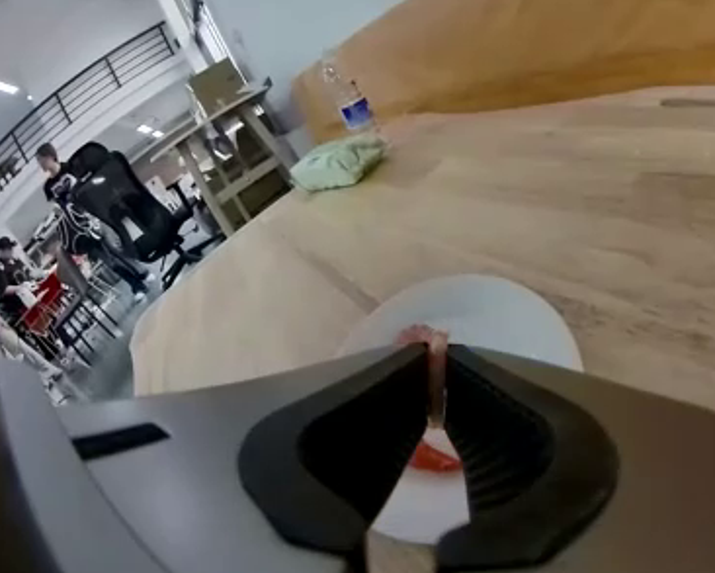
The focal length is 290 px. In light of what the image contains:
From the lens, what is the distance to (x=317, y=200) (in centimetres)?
54.6

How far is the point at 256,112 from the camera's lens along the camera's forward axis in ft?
4.683

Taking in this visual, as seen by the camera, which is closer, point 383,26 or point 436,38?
point 436,38

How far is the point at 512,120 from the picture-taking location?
371mm

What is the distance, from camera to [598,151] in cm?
21.4

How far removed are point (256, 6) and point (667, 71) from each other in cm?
172.0

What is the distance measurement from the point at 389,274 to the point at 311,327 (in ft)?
0.289

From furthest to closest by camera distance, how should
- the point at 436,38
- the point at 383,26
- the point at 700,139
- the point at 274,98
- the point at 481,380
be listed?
the point at 274,98, the point at 383,26, the point at 436,38, the point at 700,139, the point at 481,380

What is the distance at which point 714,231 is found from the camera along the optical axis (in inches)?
4.05

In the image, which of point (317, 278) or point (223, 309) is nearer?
point (317, 278)

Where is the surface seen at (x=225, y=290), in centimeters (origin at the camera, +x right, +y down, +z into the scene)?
(-20.1, 1.1, 46.7)

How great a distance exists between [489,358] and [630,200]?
203 millimetres

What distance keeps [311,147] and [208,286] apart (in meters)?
1.165

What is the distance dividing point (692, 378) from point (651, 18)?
1.476 feet

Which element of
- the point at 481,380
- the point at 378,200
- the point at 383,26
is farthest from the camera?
the point at 383,26

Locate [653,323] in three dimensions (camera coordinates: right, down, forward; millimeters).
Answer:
(156, 32, 114)

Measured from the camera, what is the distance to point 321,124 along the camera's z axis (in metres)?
1.213

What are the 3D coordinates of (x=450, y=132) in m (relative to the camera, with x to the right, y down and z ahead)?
(0.161, -0.280, 0.469)

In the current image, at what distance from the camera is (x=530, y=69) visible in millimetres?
361

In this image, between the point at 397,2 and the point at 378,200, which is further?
the point at 397,2

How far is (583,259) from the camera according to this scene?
16.6cm

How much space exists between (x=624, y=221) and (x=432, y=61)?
598mm

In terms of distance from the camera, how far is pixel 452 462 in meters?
0.131
